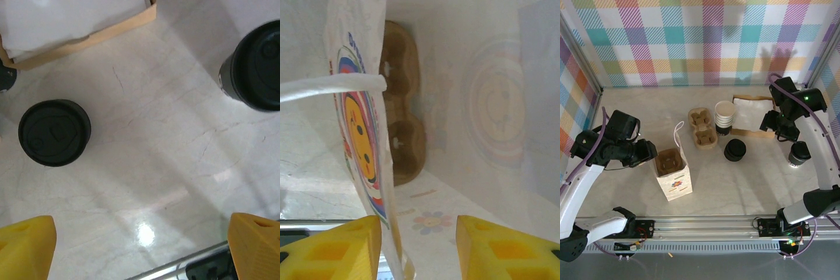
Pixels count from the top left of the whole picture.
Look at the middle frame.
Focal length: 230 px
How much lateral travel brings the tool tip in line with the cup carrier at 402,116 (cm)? 2.0 cm left.
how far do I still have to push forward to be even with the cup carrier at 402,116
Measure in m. 0.227 m.
